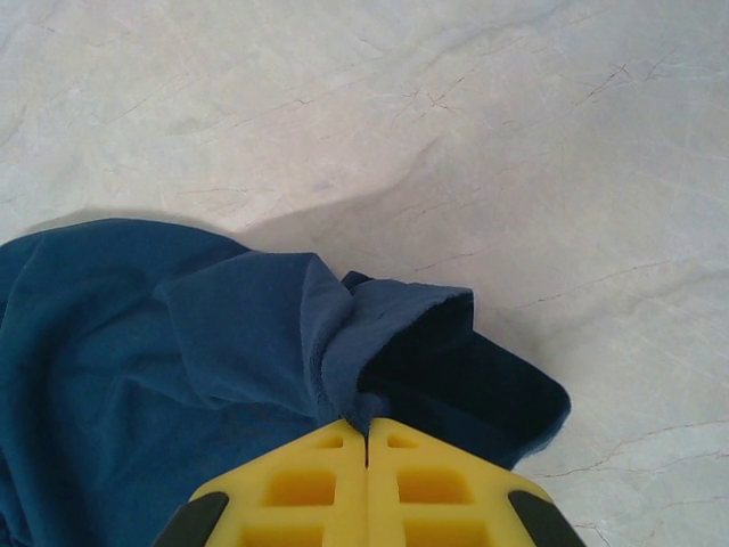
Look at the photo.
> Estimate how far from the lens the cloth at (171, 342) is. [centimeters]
27.6 cm.
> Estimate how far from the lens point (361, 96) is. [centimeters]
27.7 cm.
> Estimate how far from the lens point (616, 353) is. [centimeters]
21.8 cm.
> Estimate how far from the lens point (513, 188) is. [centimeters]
24.3 cm.
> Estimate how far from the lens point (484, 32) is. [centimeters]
25.8 cm.
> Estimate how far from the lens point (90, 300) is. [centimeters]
29.7 cm.
